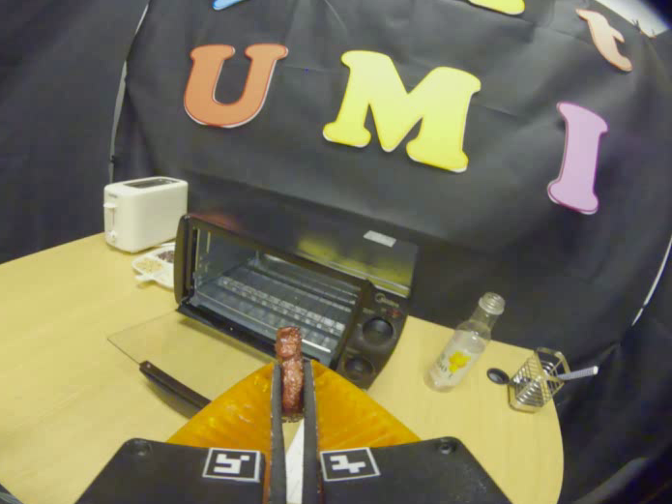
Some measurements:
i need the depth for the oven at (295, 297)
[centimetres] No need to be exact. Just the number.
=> 56
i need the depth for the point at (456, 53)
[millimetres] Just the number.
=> 607
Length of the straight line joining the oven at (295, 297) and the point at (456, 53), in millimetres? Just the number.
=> 784
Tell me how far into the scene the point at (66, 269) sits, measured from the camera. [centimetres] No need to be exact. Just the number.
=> 48
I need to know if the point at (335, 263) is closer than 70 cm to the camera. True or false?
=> True.
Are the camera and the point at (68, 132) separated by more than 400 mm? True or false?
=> True.
